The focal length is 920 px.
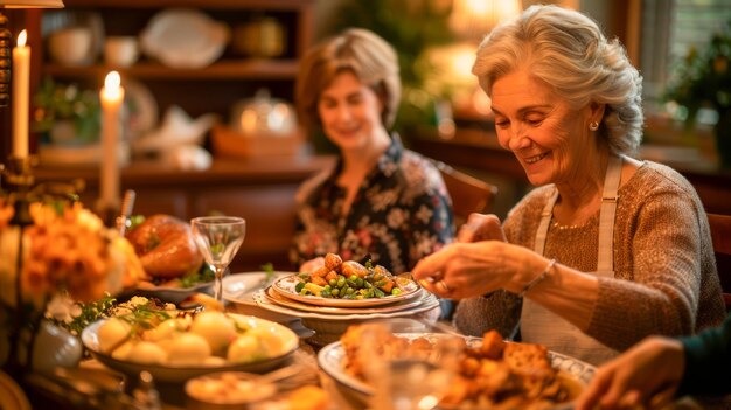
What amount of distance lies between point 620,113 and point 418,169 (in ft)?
3.02

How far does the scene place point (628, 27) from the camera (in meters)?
4.87

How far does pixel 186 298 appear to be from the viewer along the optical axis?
72.2 inches

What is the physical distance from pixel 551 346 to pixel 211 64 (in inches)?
134

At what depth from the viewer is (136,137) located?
4.70 m

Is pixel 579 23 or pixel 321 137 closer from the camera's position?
pixel 579 23

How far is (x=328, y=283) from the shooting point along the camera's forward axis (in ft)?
5.55

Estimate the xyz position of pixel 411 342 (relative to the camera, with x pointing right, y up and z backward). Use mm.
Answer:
(70, -209, -1400)

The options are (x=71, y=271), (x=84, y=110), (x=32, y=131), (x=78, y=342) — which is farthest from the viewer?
(x=84, y=110)

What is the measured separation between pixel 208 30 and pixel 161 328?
11.8ft

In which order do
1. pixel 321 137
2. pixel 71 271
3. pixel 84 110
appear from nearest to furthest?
pixel 71 271 < pixel 84 110 < pixel 321 137

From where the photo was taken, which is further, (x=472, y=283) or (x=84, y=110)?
(x=84, y=110)

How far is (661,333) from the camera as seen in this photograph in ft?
4.85

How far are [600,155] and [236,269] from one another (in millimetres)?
2818

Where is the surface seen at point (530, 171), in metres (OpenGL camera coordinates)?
(0.34, 0.07, -1.88)

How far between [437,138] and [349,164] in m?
2.38

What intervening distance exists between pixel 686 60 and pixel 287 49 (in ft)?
7.17

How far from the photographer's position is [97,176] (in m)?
4.20

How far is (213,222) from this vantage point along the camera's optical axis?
1645 millimetres

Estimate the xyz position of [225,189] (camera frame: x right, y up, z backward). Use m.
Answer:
(-0.68, 0.07, -4.54)

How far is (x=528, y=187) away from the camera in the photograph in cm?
509

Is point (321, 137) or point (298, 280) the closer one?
point (298, 280)

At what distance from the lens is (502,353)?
4.49 feet
